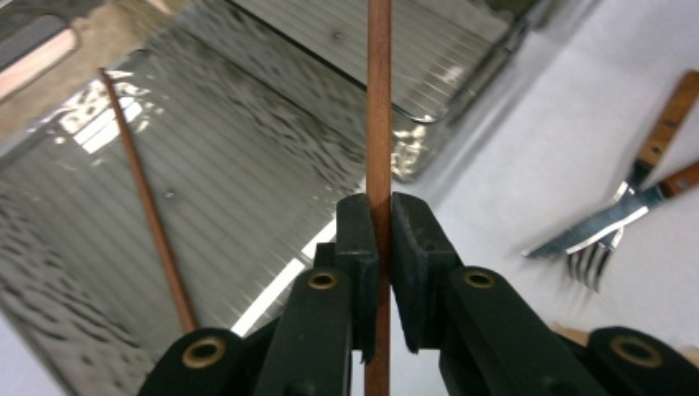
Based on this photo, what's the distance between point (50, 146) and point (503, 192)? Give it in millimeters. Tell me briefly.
From point (50, 146) to point (503, 192) it is 332 mm.
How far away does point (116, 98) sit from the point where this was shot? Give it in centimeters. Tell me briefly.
Measured from the camera, point (116, 98) is 28.2 cm away.
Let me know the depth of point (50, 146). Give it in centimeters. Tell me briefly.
Point (50, 146) appears at a camera distance of 26.7 cm.
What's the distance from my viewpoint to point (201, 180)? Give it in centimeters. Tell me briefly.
The range from the camera to point (201, 180) is 25.1 cm.
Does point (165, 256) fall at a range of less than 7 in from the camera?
nope
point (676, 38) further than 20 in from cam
nope
